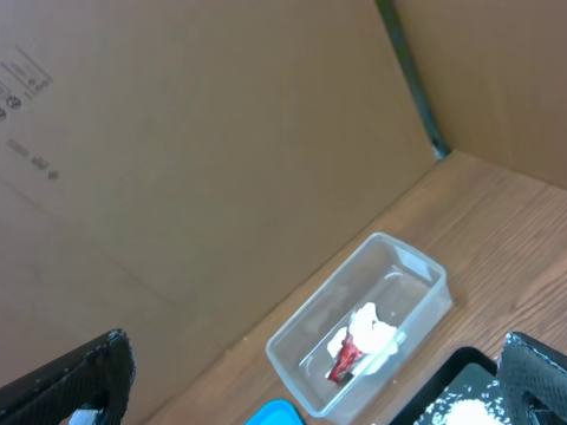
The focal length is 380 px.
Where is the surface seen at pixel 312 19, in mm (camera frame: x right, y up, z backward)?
(51, 331, -649)

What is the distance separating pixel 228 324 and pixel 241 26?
1.970 ft

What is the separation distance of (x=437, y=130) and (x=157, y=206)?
26.50 inches

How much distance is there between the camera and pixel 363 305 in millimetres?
773

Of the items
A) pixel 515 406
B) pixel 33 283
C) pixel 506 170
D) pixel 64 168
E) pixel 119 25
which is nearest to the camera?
pixel 515 406

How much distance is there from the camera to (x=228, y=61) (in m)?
0.625

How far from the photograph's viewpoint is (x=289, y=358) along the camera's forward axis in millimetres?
746

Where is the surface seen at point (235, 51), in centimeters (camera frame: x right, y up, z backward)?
(-7.6, 26.0, -62.3)

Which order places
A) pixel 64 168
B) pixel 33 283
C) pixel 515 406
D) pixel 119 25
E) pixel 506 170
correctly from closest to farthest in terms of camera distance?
pixel 515 406 → pixel 119 25 → pixel 64 168 → pixel 33 283 → pixel 506 170

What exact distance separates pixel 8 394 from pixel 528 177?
887 mm

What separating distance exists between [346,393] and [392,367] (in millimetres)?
104

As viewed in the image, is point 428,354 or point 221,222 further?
point 221,222

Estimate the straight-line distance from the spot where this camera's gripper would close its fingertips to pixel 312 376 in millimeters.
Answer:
698

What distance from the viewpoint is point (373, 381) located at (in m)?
0.619

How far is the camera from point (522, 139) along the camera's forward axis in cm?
69.0

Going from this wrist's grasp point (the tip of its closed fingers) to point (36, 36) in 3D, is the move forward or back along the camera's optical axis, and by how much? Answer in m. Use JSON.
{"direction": "forward", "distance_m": 0.421}

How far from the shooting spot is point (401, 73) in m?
0.769

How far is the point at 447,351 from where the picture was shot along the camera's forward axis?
2.040 ft

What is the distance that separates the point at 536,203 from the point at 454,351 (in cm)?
33.6

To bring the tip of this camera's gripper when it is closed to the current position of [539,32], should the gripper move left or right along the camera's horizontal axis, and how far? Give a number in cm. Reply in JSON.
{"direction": "right", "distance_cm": 35.5}

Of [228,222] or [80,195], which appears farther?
[228,222]

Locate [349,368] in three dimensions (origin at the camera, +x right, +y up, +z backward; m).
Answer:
(0.119, -0.281, -0.679)

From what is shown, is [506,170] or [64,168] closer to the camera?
[64,168]

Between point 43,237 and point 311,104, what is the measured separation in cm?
49.9

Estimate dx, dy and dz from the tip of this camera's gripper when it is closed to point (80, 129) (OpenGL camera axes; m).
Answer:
(-0.302, 0.156, -0.487)

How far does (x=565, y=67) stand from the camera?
51.3 centimetres

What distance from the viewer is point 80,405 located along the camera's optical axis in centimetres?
7.9
